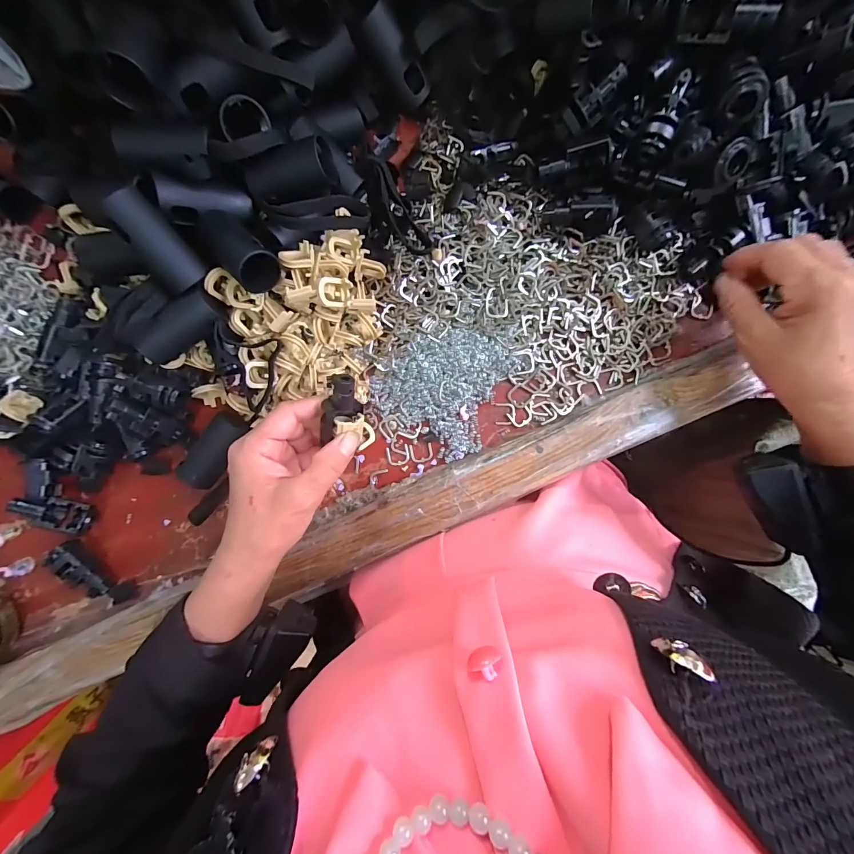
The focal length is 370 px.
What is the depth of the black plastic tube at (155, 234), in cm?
24.5
